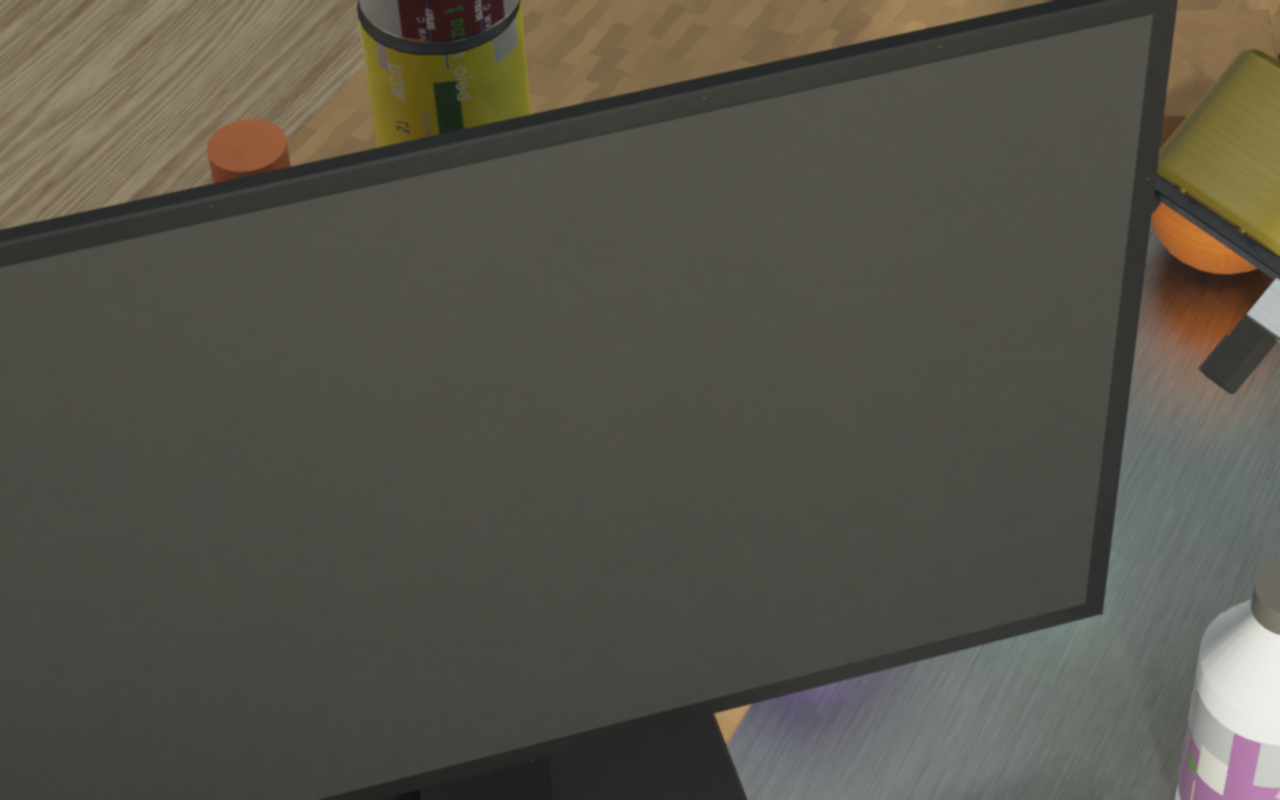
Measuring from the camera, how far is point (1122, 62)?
0.961 m

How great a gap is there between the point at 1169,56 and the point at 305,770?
435 mm

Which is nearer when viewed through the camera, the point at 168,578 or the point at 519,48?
the point at 168,578

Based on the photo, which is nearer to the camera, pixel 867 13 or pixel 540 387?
pixel 540 387

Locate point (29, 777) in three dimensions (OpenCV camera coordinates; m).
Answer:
(-0.232, 0.143, 1.061)

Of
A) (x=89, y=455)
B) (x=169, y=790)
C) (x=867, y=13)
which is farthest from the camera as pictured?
(x=867, y=13)

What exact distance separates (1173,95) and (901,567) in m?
0.447

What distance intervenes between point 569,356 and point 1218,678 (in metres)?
0.312

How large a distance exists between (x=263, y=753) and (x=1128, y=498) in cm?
45.4

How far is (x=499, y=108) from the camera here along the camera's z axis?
1.137 m

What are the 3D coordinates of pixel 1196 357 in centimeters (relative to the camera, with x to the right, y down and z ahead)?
(27.6, -2.1, 138.6)

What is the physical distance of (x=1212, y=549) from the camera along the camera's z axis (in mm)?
1300

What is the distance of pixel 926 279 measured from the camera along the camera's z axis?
1.009m

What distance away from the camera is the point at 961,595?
114.6 centimetres

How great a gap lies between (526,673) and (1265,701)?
0.291 metres

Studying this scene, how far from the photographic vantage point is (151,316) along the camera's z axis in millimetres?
917

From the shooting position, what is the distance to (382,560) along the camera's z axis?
1.032 metres

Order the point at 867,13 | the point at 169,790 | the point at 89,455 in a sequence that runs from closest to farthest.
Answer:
the point at 89,455 < the point at 169,790 < the point at 867,13

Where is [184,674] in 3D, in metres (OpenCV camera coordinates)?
(-0.170, 0.103, 1.045)

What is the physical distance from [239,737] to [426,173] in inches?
11.02

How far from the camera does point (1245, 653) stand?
3.619ft

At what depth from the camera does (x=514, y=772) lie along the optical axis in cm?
116.1

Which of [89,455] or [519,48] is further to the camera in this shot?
[519,48]
